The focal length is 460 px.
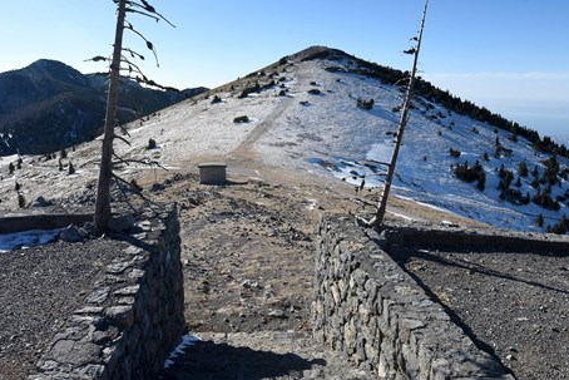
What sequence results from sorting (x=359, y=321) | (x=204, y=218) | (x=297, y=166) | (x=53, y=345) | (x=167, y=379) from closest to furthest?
(x=53, y=345) → (x=167, y=379) → (x=359, y=321) → (x=204, y=218) → (x=297, y=166)

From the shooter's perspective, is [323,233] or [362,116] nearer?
[323,233]

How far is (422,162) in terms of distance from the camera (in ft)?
93.0

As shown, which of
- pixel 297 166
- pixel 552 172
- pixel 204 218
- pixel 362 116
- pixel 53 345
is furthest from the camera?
pixel 362 116

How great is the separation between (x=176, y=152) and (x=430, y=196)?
544 inches

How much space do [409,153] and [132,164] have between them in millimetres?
16831

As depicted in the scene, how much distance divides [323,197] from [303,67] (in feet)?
123

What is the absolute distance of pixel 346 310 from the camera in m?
7.92

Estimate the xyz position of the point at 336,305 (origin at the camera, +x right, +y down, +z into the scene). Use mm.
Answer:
(957, 2150, 8543)

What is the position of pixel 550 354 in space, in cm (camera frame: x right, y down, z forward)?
(341, 211, 602)

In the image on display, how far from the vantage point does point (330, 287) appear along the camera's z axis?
359 inches

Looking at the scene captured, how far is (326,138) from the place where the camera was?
30.1 metres

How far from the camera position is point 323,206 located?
1761cm

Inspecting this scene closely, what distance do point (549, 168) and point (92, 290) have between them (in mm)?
31051

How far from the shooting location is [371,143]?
30.0 metres

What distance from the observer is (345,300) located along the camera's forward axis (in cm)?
804

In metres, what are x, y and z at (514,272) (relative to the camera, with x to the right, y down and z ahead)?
(4.30, 1.56, 8.81)

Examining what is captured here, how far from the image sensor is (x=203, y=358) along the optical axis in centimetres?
745

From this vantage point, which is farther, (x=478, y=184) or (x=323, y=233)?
(x=478, y=184)

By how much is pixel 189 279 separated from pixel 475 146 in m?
27.6

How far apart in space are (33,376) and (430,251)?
780 centimetres

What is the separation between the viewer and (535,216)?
76.3 ft

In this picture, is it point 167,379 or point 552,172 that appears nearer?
point 167,379
